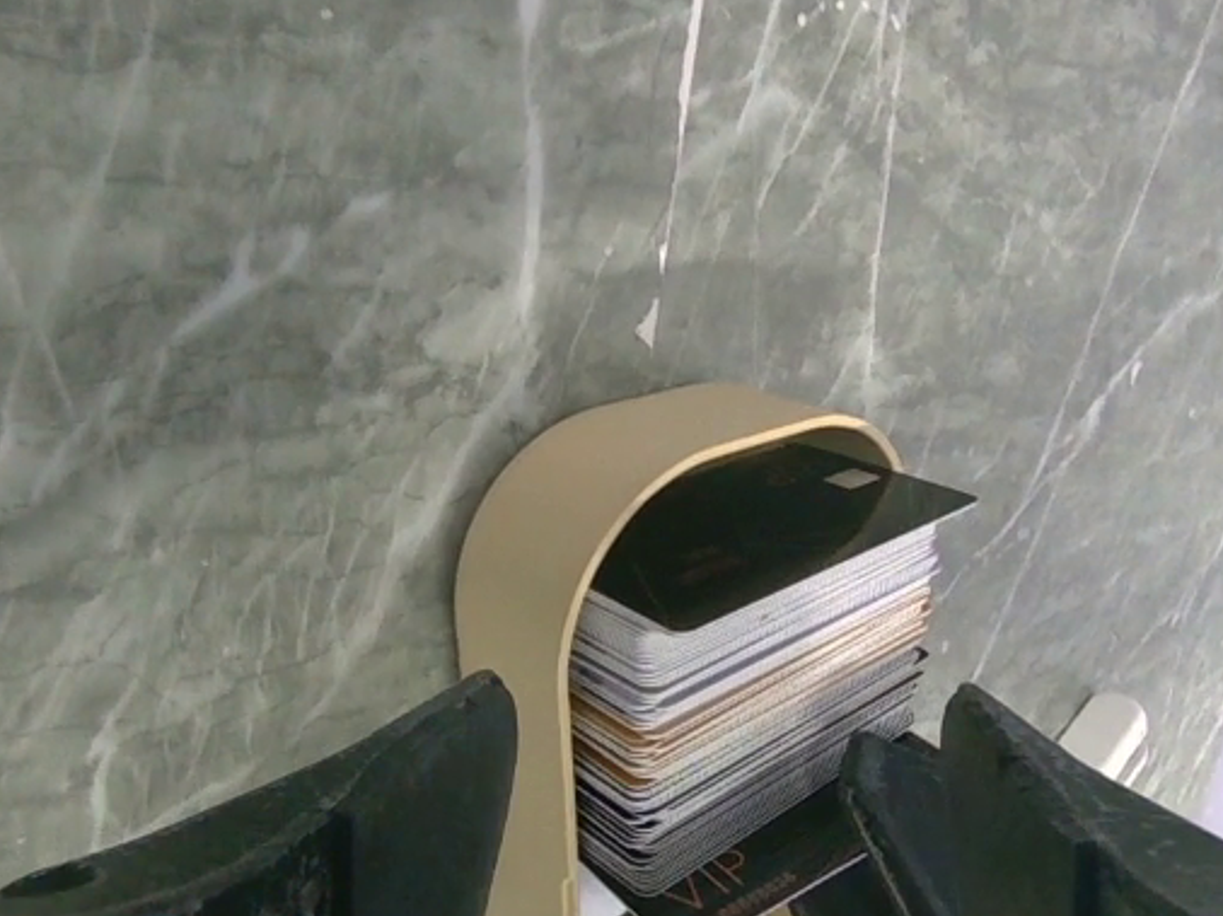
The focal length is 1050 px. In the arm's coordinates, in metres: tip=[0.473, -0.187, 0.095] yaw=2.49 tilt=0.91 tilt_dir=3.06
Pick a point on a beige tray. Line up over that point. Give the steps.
Beige tray: at (508, 586)
Where the gripper would land: (542, 591)
Gap right in the picture ≈ 0.005 m, after correcting for the viewing angle (in raw pixels, the point is left of the landing spot)
Gap up in the picture ≈ -0.008 m
Picture right, in the arm's axes = (cos(yaw), sin(yaw)) = (cos(2.49), sin(2.49)) = (-0.795, 0.606)
Picture up, in the arm's axes = (-sin(yaw), cos(yaw)) = (-0.606, -0.795)
Move = gap right × picture right + gap up × picture up = 0.005 × (-0.795, 0.606) + (-0.008) × (-0.606, -0.795) = (0.001, 0.009) m
Goal = tip + move = (0.473, -0.187) + (0.001, 0.009) = (0.474, -0.178) m
Distance to move = √(0.001² + 0.009²) = 0.009 m
Lined up before the move (within 0.02 m)? 0.009 < 0.02, so yes
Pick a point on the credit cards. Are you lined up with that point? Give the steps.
Credit cards: at (762, 682)
Where the gripper would land: (542, 591)
Gap right in the picture ≈ 0.030 m
Gap up in the picture ≈ -0.023 m
Picture right, in the arm's axes = (cos(yaw), sin(yaw)) = (cos(2.49), sin(2.49)) = (-0.795, 0.606)
Picture up, in the arm's axes = (-sin(yaw), cos(yaw)) = (-0.606, -0.795)
Move = gap right × picture right + gap up × picture up = 0.030 × (-0.795, 0.606) + (-0.023) × (-0.606, -0.795) = (-0.010, 0.036) m
Goal = tip + move = (0.473, -0.187) + (-0.010, 0.036) = (0.463, -0.151) m
Distance to move = √((-0.010)² + 0.036²) = 0.037 m
Lined up (within 0.02 m)? 0.037 ≥ 0.02, so no
